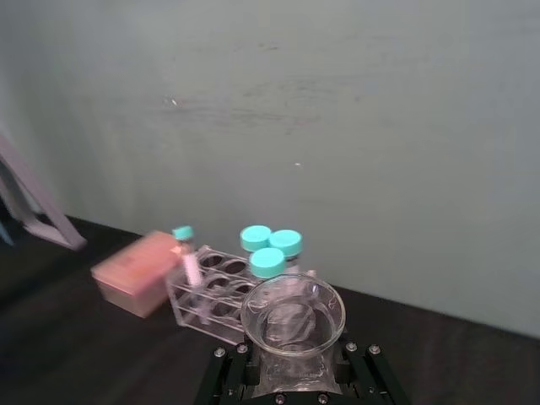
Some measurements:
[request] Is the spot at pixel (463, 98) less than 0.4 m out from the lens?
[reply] no
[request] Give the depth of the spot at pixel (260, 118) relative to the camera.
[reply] 0.707 m
